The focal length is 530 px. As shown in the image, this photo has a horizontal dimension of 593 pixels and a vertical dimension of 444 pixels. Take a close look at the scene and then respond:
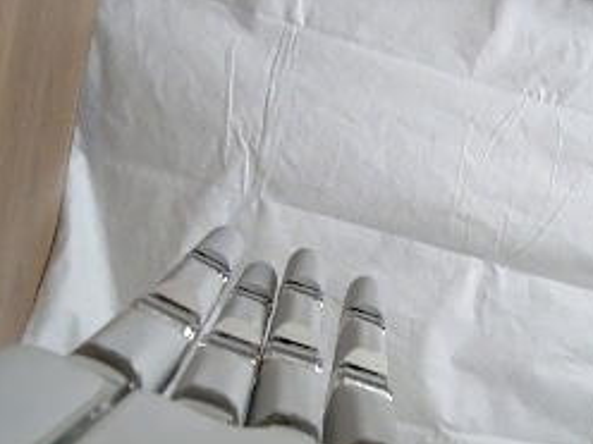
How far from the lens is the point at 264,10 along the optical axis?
1.980ft

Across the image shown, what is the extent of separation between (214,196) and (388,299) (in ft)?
0.730

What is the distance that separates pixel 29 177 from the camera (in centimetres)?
50.8

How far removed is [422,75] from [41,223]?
414 millimetres

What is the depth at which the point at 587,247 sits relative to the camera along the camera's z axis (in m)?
0.630

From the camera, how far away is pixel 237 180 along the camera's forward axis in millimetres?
594

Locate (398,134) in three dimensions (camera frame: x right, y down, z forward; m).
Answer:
(0.118, -0.089, 0.606)

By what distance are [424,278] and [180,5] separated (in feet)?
1.220

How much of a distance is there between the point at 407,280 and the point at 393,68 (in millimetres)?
223

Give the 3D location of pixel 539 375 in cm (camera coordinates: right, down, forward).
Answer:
(32.2, 18.6, 64.1)

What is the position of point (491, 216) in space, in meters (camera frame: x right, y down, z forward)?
(0.237, -0.007, 0.618)

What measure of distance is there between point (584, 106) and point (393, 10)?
253 millimetres

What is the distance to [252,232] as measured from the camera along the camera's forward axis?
59.5cm

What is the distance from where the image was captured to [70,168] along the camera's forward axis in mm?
593

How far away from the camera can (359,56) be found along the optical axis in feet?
1.995

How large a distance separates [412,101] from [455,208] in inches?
4.83

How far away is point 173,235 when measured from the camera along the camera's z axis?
0.592 m

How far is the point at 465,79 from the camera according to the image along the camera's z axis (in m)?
0.615
